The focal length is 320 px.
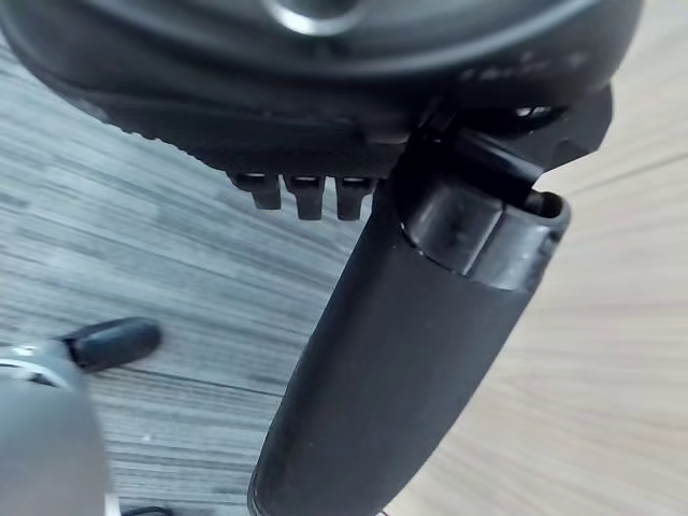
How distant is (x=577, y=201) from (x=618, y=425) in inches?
9.24

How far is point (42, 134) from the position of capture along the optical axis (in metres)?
0.493

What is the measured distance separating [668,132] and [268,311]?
0.602 m

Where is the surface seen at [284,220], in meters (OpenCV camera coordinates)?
(-0.147, -0.114, 0.664)

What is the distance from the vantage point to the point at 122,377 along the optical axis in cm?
50.5

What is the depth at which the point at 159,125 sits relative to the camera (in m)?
0.054

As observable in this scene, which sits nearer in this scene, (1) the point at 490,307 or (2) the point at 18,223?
(1) the point at 490,307

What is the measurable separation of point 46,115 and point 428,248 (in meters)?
0.715

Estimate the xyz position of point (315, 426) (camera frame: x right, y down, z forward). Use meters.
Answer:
(-0.007, 0.028, 0.061)

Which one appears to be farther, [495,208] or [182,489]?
[182,489]

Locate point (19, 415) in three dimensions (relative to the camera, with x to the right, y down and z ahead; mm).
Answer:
(-164, 68, 154)

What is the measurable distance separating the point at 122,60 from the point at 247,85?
0.015 metres

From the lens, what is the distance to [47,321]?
47.1 centimetres

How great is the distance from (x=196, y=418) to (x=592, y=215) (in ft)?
2.107

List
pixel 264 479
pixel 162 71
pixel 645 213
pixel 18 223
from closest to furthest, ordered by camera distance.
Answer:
pixel 162 71, pixel 264 479, pixel 645 213, pixel 18 223

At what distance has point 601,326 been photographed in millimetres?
339

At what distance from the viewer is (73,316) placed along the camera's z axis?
1.595 feet

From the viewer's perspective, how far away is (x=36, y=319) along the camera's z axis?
1.527ft

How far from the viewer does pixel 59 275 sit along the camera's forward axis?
48.4 cm

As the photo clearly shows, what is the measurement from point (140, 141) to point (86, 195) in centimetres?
12.7

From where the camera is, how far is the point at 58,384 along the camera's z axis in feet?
0.792

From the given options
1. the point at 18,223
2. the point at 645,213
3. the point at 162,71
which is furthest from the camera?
the point at 18,223

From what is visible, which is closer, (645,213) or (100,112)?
(100,112)
